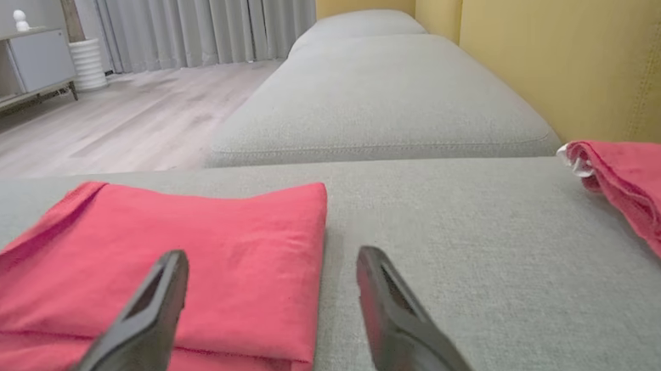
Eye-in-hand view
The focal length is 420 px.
**Question:** The spot at (62, 323) — depth?
[A] 0.44 metres [B] 0.20 metres
**Answer:** B

**Question:** Which of the two, the spot at (67, 35) or the spot at (511, 230), is further from the camera?
[A] the spot at (67, 35) [B] the spot at (511, 230)
**Answer:** A

**Question:** I want the one farther from the camera, the spot at (188, 31) or the spot at (20, 46).
[A] the spot at (188, 31) [B] the spot at (20, 46)
**Answer:** A

**Question:** What distance separates the spot at (511, 230) from the spot at (62, 323)?
[A] 0.78 metres [B] 0.29 metres [C] 0.18 metres [D] 0.48 metres
**Answer:** B

**Question:** If I'm looking through this camera, how far away is the spot at (151, 25)?
[A] 1.80 metres [B] 3.63 metres
**Answer:** B

**Question:** Roughly how far is the spot at (20, 46) from the spot at (151, 25) in the actual scene?
[A] 1.47 metres [B] 3.22 metres
**Answer:** A

